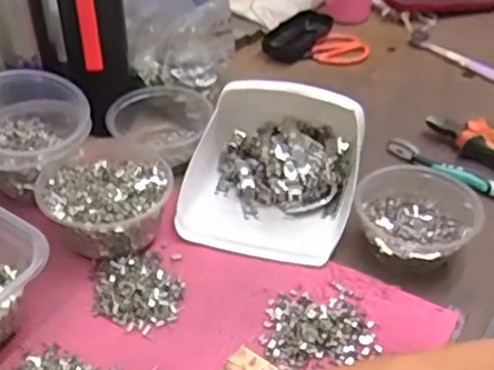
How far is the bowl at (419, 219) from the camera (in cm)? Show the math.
Opposite edges: (356, 213), (485, 213)
Actual size ≈ 11.5 cm
Apparent size = 485 − 356 = 129 px
Focal length ≈ 660 px
Depth = focal length × actual size / apparent size = 660 × 11.5 / 129 = 58.8 cm
